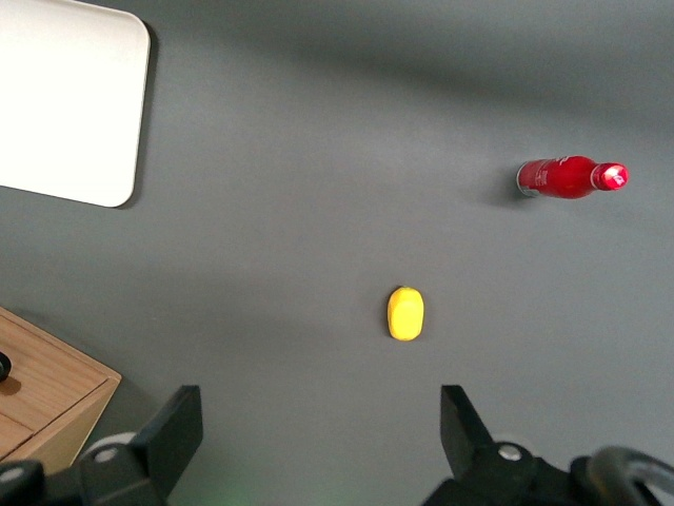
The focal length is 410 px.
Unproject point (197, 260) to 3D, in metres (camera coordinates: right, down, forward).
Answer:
(-0.216, 0.011, 0.605)

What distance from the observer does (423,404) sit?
644mm

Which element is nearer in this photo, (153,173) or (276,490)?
(153,173)

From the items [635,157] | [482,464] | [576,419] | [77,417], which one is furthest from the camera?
[576,419]

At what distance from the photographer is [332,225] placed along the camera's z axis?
0.596 metres

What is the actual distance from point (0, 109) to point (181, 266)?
0.331 meters

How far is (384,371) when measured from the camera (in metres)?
0.635

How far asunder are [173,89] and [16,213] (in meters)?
0.300

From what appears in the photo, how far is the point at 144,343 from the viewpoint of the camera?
24.69 inches

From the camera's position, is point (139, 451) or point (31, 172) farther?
point (31, 172)

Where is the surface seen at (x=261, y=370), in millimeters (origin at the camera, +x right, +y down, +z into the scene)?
(-126, 183, 634)

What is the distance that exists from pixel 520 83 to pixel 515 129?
6.2cm

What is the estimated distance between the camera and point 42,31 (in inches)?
21.67

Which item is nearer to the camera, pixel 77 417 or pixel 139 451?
pixel 139 451

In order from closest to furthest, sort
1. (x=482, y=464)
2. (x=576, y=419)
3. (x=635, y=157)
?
(x=482, y=464), (x=635, y=157), (x=576, y=419)

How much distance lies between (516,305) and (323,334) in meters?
0.298

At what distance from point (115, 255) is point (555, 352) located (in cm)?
69.0

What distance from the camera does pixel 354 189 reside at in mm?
587

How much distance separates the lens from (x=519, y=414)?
647 millimetres

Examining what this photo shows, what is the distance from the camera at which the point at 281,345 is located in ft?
2.059

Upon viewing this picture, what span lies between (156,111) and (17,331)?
15.03 inches

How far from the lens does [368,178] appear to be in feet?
1.918

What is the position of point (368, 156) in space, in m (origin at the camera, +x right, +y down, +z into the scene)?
(0.037, -0.138, 0.579)
